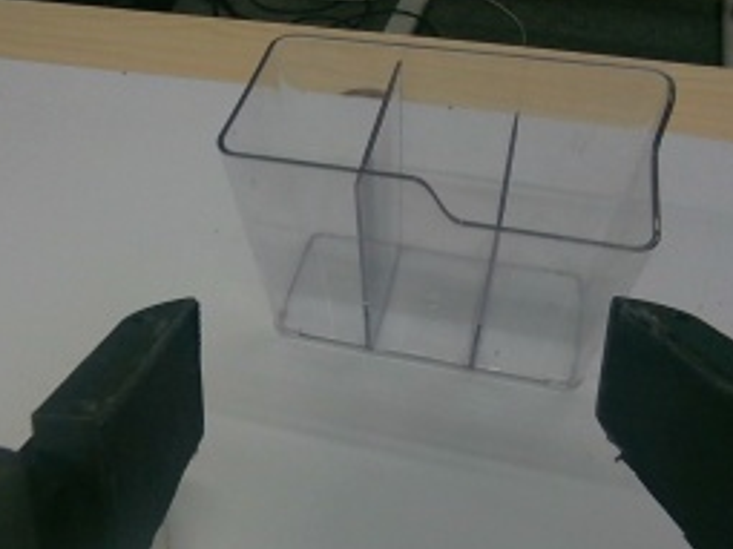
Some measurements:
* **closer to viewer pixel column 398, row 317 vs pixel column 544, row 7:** Pixel column 398, row 317.
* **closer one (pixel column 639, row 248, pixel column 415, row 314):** Pixel column 639, row 248.
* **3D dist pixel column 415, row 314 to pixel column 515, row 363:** 0.04 m.
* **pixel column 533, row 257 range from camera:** 0.19 m.
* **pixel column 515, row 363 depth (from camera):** 0.24 m.
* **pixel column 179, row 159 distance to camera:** 0.33 m.
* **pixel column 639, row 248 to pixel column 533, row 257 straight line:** 0.03 m.
